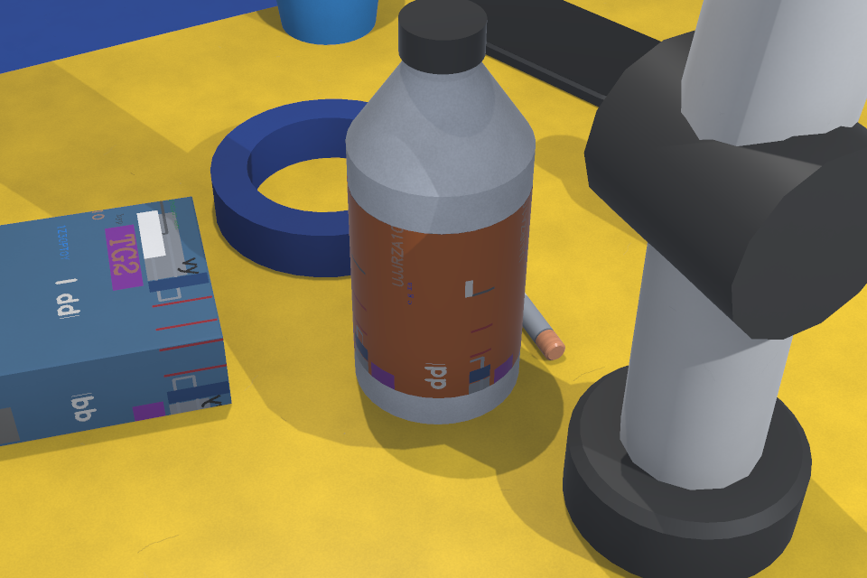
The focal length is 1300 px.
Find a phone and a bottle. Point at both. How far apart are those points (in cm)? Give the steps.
Phone: at (563, 44), depth: about 72.5 cm
Bottle: at (439, 224), depth: about 45.1 cm
Gap in the image plane: about 13.4 cm
Depth gap = 72.5 - 45.1 = 27.4 cm
Distance = sqrt(gap in the image plane^2 + depth gap^2) = sqrt(13.4^2 + 27.4^2) = 30.5 cm
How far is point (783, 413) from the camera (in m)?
0.476
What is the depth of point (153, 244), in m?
0.541
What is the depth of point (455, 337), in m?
0.487
